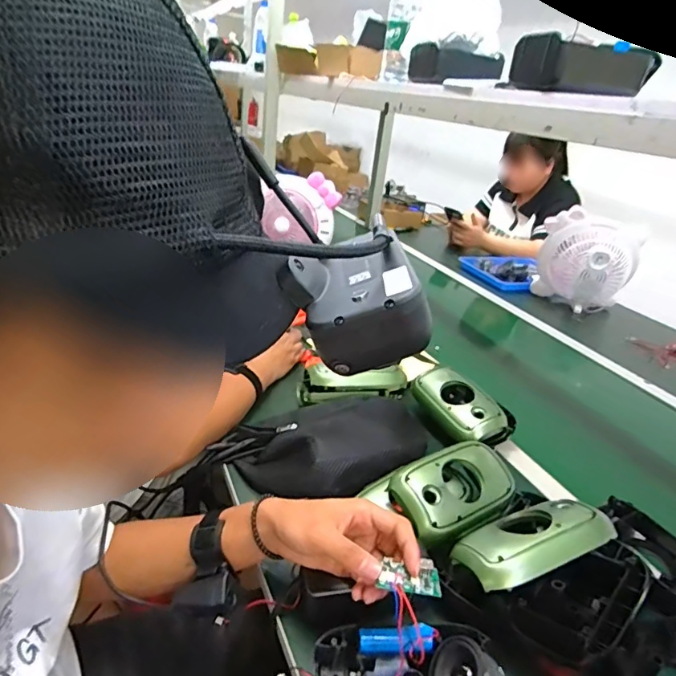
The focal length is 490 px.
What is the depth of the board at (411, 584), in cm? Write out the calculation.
Edges: (376, 582), (441, 590)
True span ≈ 5.6 cm
Span in pixels = √((441 − 376)² + (590 − 582)²) = 65 px
Distance from the camera = focal length × true span / span in pixels = 490 × 5.6 / 65 = 42.2 cm
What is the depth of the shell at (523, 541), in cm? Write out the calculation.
Edges: (470, 571), (598, 509)
True span ≈ 14.5 cm
Span in pixels = √((598 − 470)² + (571 − 509)²) = 142 px
Distance from the camera = focal length × true span / span in pixels = 490 × 14.5 / 142 = 50.0 cm
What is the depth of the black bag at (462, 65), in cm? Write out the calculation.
Edges: (408, 60), (502, 70)
True span ≈ 18.3 cm
Span in pixels = √((502 − 408)² + (70 − 60)²) = 95 px
Distance from the camera = focal length × true span / span in pixels = 490 × 18.3 / 95 = 94.4 cm
